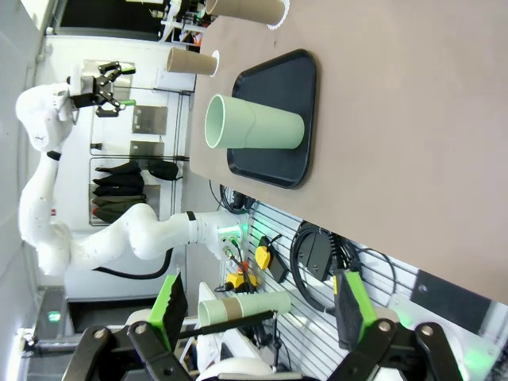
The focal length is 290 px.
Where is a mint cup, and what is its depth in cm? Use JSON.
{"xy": [236, 123], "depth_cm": 42.0}
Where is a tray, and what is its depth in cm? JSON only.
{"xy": [281, 83], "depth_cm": 55.6}
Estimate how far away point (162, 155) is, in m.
4.05
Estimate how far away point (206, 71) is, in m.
0.88
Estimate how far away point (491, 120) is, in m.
0.21
